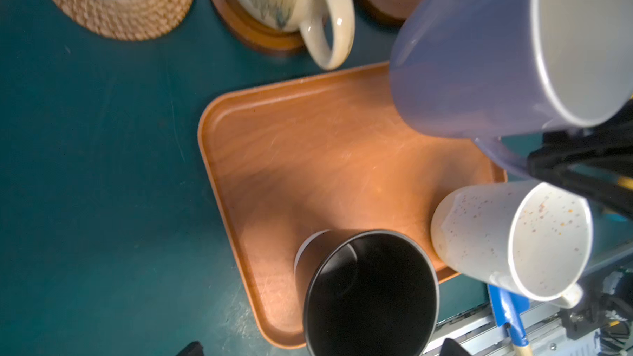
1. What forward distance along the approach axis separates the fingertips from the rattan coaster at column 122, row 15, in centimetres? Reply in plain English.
The fingertips would draw level with the rattan coaster at column 122, row 15 after a forward move of 16.2 cm.
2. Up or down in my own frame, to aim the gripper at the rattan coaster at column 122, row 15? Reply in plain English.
In the tool frame, pointing straight at the rattan coaster at column 122, row 15 requires the gripper to move up.
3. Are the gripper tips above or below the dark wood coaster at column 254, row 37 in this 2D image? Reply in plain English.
The gripper tips appear below the dark wood coaster at column 254, row 37 in the 2D image.
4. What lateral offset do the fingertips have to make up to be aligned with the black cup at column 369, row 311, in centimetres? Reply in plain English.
Lining my fingers up with the black cup at column 369, row 311 takes a sideways move of 3.9 cm right.
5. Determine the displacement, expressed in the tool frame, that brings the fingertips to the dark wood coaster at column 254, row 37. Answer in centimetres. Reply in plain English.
In the end effector's own frame, reaching the dark wood coaster at column 254, row 37 takes a move of 5.8 cm left, 11.4 cm up and 17.5 cm forward.
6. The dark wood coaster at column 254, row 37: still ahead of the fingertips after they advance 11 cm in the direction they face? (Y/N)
Y
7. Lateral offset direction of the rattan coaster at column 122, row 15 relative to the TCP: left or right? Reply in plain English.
To line up with the rattan coaster at column 122, row 15, the gripper must shift left.
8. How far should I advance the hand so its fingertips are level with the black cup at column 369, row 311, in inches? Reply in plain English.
The remaining forward travel before the fingers are even with the black cup at column 369, row 311 is 2.8 in.
